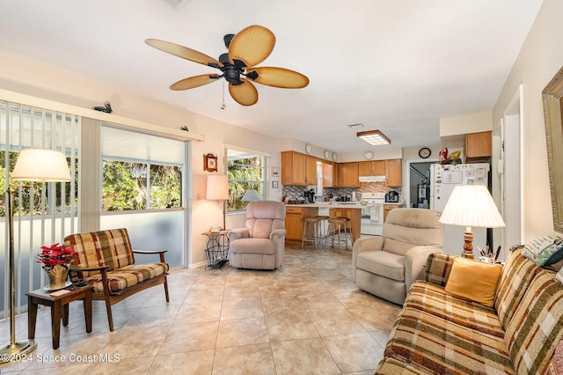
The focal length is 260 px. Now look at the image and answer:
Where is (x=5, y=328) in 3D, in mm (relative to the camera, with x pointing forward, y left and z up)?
(2270, 2425, -1242)

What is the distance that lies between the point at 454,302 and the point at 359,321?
883mm

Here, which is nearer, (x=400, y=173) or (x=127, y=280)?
(x=127, y=280)

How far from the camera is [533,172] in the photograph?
197 cm

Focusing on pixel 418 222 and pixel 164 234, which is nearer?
pixel 418 222

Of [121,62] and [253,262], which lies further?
[253,262]

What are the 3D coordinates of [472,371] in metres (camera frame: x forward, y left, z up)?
(1.08, -0.80, -0.77)

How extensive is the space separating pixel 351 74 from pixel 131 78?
2.45 meters

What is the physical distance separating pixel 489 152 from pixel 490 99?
912 millimetres

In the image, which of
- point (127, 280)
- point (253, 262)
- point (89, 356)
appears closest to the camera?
point (89, 356)

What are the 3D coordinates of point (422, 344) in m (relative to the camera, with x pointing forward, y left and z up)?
(1.25, -0.68, -0.76)

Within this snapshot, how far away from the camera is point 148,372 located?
1703mm

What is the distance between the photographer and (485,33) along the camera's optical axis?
206 centimetres

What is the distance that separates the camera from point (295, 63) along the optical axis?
2.55m

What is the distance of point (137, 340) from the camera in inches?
82.0

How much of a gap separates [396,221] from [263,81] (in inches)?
92.5

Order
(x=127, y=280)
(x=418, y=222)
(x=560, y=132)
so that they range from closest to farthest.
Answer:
(x=560, y=132)
(x=127, y=280)
(x=418, y=222)

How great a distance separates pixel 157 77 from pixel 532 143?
354cm

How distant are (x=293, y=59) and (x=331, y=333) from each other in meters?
2.48

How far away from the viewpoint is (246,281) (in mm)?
3471

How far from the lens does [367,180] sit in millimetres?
7727

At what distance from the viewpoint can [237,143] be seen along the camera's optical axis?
195 inches

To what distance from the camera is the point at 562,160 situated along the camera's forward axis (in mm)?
1442
